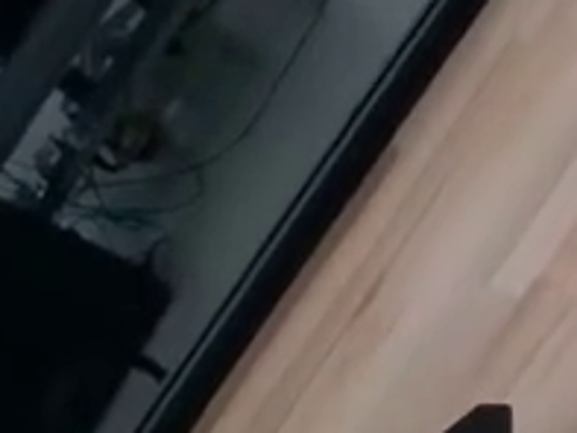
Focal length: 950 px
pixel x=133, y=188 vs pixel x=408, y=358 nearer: pixel x=408, y=358
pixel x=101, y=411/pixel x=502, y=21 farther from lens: pixel x=101, y=411
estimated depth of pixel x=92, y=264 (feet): 8.6
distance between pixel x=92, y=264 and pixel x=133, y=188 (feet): 2.3
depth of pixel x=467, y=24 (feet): 1.6
